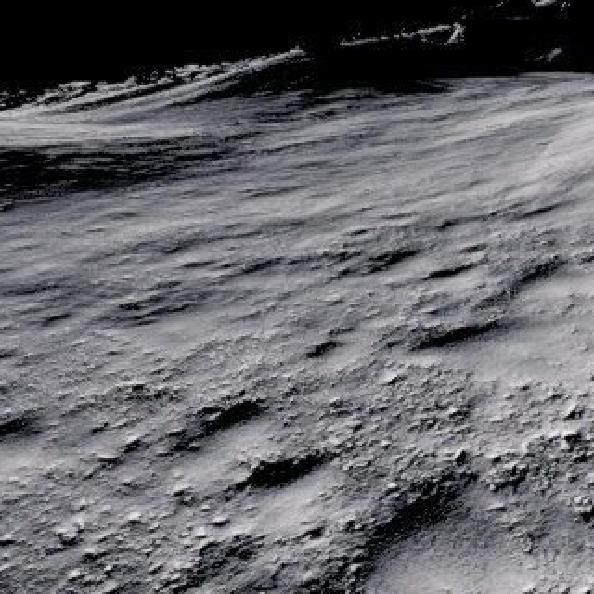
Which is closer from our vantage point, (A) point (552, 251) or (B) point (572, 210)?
(A) point (552, 251)

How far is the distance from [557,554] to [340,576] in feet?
4.00

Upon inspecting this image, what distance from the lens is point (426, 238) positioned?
355 inches

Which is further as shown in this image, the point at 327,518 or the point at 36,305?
the point at 36,305

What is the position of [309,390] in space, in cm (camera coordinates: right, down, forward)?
(13, 87, 542)

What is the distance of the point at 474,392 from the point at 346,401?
1.10 m

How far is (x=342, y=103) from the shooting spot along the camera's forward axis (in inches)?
1072

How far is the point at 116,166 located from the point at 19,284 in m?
9.07

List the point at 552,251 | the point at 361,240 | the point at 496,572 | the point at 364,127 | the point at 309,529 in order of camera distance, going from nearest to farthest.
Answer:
the point at 496,572, the point at 309,529, the point at 552,251, the point at 361,240, the point at 364,127

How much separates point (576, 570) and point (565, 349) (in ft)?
8.11

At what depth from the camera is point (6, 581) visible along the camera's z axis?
3.85 m

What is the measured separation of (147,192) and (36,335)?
7.94 meters

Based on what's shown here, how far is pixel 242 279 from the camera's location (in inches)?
342

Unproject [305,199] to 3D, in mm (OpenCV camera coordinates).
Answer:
(230, -1998, 12695)

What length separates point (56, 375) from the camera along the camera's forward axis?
6.68 m

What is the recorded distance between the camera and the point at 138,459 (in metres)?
4.88

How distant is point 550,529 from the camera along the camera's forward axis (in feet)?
10.5

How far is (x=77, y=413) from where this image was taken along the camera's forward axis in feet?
19.0

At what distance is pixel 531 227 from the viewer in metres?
8.31

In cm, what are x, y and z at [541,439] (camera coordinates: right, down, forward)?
(171, 100, 395)

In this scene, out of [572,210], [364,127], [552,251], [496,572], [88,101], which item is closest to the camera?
[496,572]

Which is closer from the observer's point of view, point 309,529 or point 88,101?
point 309,529

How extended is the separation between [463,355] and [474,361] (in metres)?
0.17
